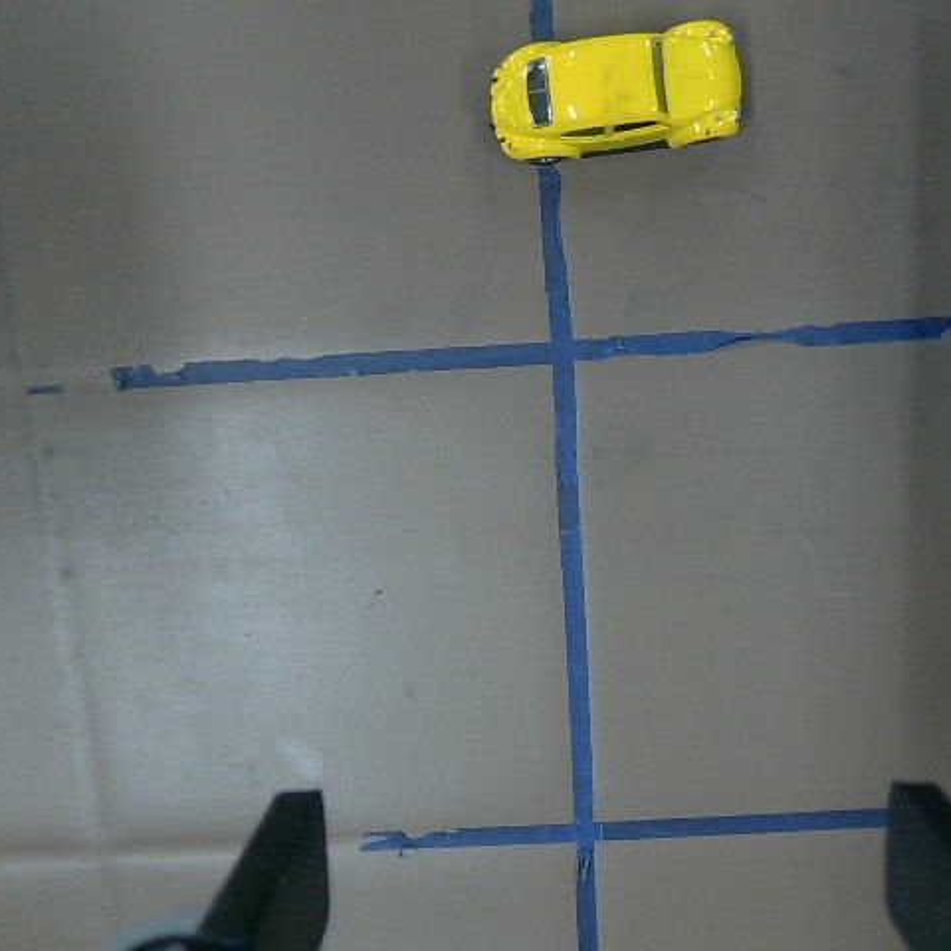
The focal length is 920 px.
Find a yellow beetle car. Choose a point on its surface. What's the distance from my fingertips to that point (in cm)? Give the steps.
Where the fingertips would meet: pixel (602, 813), depth ≈ 16.0 cm
Yellow beetle car: pixel (633, 90), depth ≈ 36.9 cm
Ahead = object depth - fingertip depth = 36.9 - 16.0 = 20.9 cm
Right of the fingertips ≈ 2.6 cm
Down from the fingertips ≈ -21.3 cm
Total distance = √(ahead² + right² + down²) = √(20.9² + 2.6² + (-21.3)²) = 30.0 cm
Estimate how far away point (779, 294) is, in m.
0.417
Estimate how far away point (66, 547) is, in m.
0.442
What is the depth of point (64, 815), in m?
0.467
